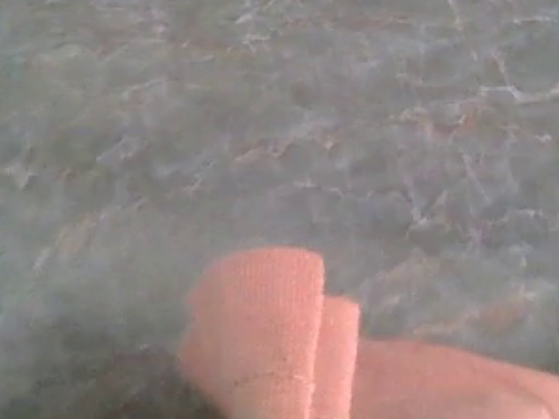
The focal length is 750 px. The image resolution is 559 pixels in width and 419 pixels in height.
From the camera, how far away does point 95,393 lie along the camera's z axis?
0.912 ft

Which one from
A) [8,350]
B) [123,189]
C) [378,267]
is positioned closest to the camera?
[8,350]

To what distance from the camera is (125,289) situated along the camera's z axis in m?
0.29

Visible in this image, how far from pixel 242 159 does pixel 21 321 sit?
10.7 centimetres

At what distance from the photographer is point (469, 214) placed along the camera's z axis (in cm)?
33.3

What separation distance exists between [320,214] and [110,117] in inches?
3.71

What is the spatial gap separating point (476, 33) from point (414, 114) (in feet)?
0.18

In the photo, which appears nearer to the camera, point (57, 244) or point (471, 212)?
point (57, 244)

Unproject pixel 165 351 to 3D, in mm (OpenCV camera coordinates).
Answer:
(-44, 55, 287)

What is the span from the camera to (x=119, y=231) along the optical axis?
0.29 meters

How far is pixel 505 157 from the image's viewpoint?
1.124 feet

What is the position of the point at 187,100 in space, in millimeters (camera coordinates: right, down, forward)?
(-38, -45, 306)

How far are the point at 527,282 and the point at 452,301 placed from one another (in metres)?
0.04

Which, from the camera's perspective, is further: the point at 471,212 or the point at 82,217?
the point at 471,212

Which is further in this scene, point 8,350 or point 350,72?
point 350,72

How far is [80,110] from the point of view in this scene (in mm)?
294

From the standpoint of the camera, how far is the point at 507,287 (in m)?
0.33

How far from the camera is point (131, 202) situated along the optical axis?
29.3 cm

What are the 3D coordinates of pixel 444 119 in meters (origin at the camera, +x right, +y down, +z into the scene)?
(0.075, -0.041, 0.337)

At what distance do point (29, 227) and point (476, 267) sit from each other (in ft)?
0.62

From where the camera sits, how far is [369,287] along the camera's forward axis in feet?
1.03

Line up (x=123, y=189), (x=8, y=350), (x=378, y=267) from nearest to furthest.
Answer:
1. (x=8, y=350)
2. (x=123, y=189)
3. (x=378, y=267)

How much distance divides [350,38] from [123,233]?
0.13m
